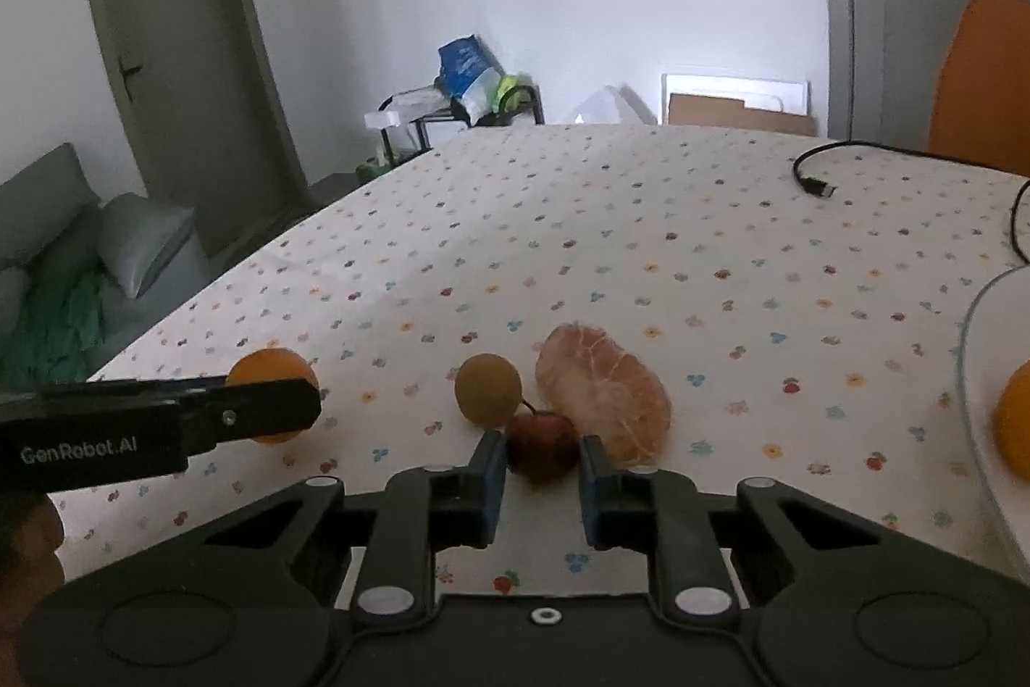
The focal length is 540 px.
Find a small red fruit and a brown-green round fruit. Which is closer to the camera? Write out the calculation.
Small red fruit: pixel (539, 445), depth ≈ 16.1 cm
Brown-green round fruit: pixel (487, 388), depth ≈ 18.8 cm
Comparison: 16.1 < 18.8
Closer: small red fruit
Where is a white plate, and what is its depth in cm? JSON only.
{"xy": [979, 344], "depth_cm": 13.5}
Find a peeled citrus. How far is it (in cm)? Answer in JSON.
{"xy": [603, 394], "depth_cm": 17.5}
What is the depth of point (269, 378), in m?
0.18
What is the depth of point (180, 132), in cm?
190.0
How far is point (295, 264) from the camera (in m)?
0.34
